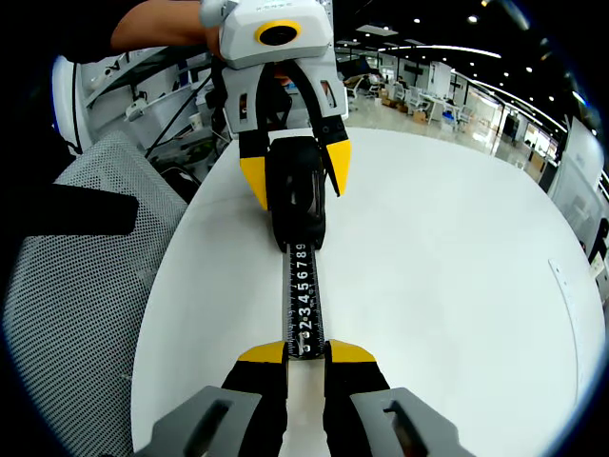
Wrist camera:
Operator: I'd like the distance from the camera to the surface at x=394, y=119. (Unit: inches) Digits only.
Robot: 115.8
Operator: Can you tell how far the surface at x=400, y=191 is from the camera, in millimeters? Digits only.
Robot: 244
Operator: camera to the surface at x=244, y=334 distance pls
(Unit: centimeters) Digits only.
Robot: 13.4
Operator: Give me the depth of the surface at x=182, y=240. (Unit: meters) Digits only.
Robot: 0.200
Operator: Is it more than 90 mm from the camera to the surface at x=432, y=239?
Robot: yes
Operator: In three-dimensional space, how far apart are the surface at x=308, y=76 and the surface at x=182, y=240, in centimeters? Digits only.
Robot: 20.9
